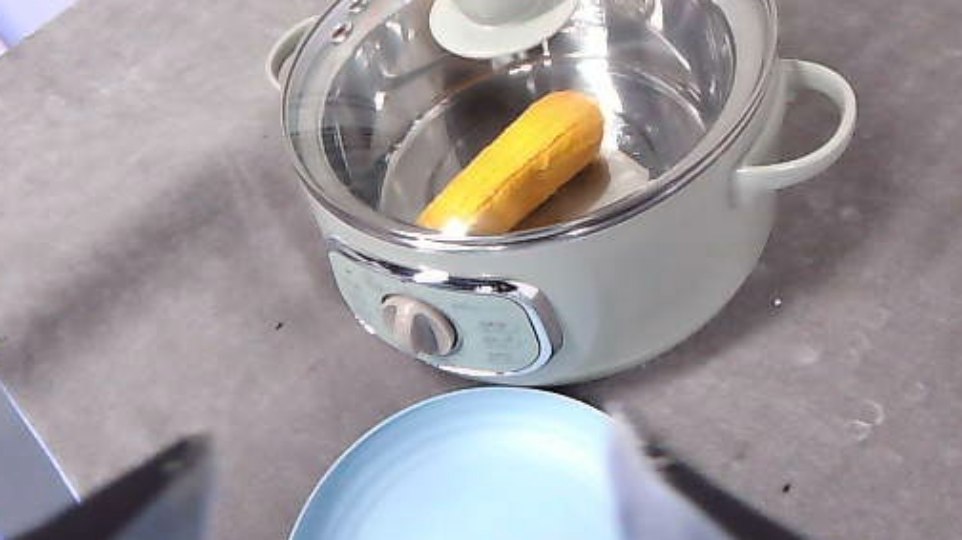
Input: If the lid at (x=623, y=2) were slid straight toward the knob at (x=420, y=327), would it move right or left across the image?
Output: Left.
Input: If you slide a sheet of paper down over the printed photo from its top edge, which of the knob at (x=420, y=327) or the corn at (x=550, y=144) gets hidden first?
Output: The corn.
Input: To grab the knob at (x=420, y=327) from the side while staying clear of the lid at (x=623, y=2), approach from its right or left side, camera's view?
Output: Left.
